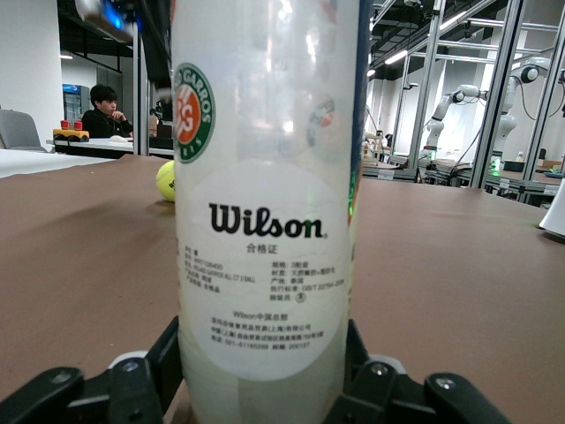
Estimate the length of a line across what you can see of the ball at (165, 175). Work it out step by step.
Actual span ≈ 5.7 cm
Endpoints: (165, 163), (165, 198)
Span in the image = 198 - 163 = 35 px
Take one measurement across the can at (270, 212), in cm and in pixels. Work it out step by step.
Actual span ≈ 5.7 cm
Endpoints: (176, 212), (355, 212)
Span in the image = 355 - 176 = 179 px
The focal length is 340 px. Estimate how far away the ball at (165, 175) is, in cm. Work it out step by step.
Distance = focal length * actual span / span in the image = 340 * 5.7 / 35 = 55.4 cm
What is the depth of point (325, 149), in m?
0.10
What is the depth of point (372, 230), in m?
0.50
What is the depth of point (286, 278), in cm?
10.0
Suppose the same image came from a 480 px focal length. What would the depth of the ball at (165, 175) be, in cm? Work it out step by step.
Distance = focal length * actual span / span in the image = 480 * 5.7 / 35 = 78.2 cm
